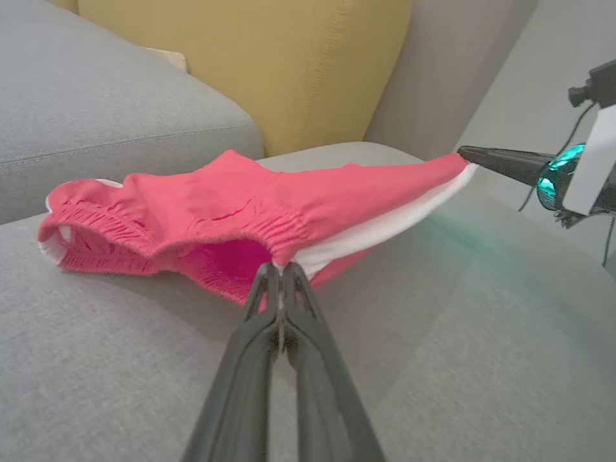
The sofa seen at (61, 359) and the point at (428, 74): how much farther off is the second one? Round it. approx. 63cm
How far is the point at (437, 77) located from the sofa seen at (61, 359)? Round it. approx. 86cm
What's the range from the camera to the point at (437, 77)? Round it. approx. 76cm
